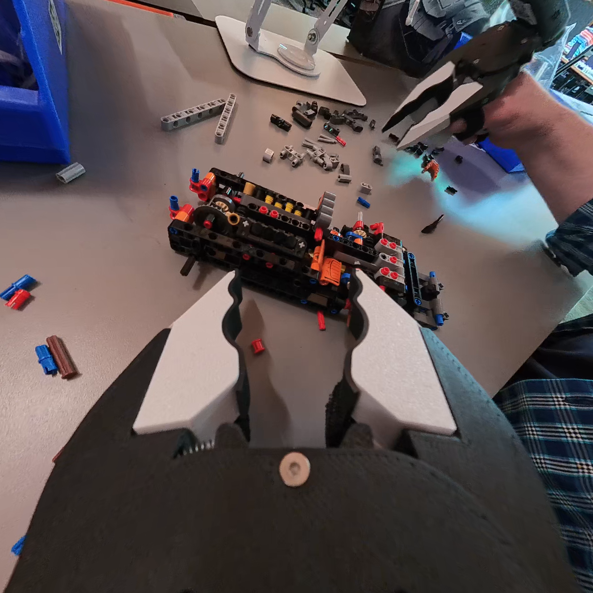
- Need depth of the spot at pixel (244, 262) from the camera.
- 17.2 cm
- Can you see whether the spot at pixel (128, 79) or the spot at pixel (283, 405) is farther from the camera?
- The spot at pixel (128, 79)
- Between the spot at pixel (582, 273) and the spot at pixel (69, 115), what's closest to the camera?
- The spot at pixel (69, 115)
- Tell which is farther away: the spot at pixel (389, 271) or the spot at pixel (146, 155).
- The spot at pixel (146, 155)
